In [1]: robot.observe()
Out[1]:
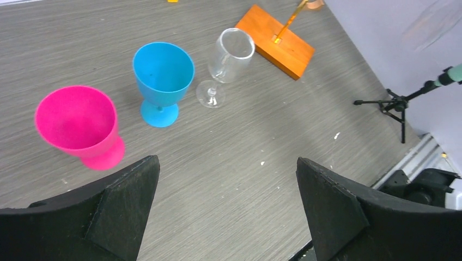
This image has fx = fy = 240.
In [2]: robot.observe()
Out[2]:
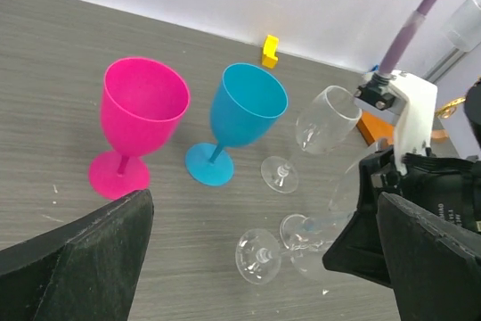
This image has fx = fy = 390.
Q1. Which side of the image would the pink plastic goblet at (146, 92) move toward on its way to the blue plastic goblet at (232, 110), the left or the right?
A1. right

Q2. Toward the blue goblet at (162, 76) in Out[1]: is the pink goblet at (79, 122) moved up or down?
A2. up

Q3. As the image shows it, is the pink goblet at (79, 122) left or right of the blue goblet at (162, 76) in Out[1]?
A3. left

